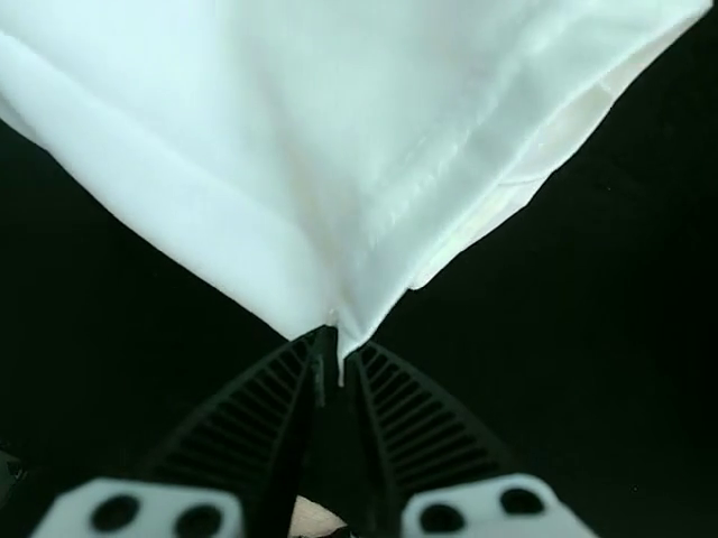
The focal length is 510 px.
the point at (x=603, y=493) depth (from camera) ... 253mm.
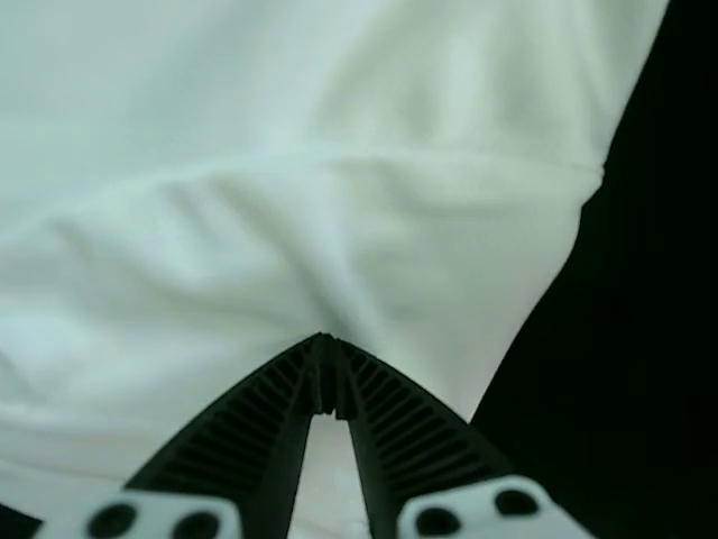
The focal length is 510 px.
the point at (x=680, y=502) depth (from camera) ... 160mm.
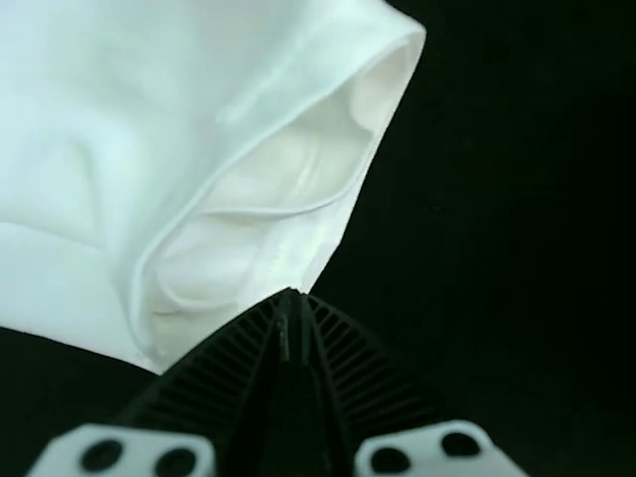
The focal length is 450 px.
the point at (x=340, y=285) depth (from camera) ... 178mm.
